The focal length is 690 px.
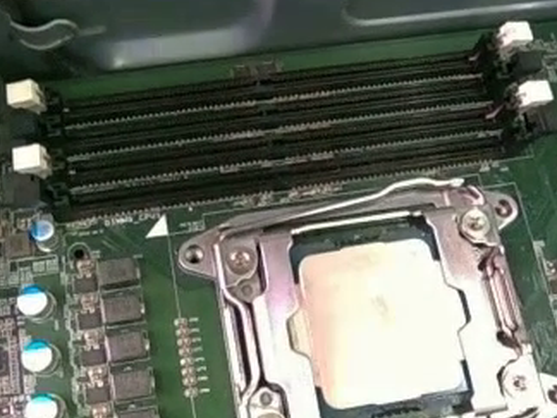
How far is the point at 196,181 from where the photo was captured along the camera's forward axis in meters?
0.199

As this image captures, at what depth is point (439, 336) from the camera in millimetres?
187

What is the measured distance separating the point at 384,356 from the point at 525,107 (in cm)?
8.6

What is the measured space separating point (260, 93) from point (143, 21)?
0.041 meters

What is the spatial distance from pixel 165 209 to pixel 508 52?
0.377ft

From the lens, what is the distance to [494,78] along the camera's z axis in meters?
0.213

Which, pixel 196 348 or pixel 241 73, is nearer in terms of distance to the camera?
pixel 196 348

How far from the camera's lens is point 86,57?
8.20 inches

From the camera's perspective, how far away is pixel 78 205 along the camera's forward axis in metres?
0.191

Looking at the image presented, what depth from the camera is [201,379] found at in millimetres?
184

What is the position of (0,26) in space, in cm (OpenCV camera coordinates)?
(-7.6, -5.0, 18.5)

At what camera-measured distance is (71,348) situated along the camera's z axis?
0.183 metres

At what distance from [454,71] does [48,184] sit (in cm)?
12.9

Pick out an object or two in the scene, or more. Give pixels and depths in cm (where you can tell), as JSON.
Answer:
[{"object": "thin wire lever", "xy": [385, 186]}, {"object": "cpu cover", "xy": [489, 308], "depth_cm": 19.3}]

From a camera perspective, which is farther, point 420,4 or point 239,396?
point 420,4

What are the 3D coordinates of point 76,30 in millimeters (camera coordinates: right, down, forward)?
(-58, -51, 194)

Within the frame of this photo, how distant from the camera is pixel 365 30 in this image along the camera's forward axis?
22.0 cm
